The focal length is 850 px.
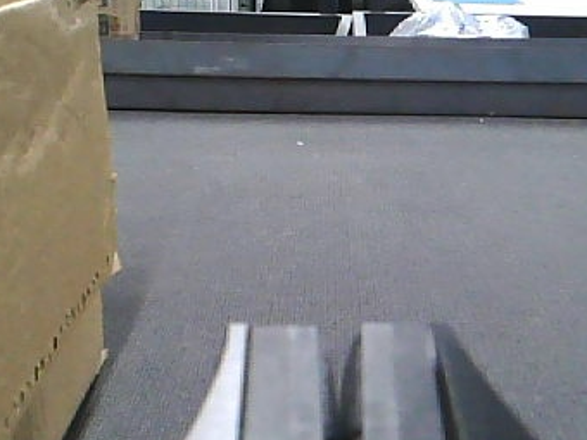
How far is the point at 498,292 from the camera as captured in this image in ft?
1.704

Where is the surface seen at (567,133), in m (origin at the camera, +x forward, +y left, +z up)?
(0.868, -0.283, 0.089)

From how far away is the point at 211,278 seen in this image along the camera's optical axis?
56.6 cm

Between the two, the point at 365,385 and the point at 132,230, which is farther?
the point at 132,230

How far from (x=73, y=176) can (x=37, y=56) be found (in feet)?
0.255

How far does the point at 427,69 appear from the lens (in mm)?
914

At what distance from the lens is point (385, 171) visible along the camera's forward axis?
745mm

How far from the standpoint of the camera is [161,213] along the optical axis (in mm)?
640

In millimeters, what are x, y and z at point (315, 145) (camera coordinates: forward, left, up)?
(815, -21, 71)

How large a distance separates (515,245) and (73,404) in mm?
311

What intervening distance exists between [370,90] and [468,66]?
110mm

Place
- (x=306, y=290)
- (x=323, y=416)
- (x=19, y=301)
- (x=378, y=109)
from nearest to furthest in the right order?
(x=323, y=416) < (x=19, y=301) < (x=306, y=290) < (x=378, y=109)

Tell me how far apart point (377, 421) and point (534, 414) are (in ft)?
1.455

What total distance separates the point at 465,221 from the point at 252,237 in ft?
0.525

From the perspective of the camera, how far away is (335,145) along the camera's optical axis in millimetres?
813

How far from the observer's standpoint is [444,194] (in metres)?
0.692

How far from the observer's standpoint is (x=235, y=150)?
0.819 metres

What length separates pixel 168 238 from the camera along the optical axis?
603mm

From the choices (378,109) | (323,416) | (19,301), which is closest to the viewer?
(323,416)

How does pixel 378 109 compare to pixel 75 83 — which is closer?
pixel 75 83

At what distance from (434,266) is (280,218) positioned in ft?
0.442

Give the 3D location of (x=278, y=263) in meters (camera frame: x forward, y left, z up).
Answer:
(0.592, 0.010, -0.030)

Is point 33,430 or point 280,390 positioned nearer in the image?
point 280,390
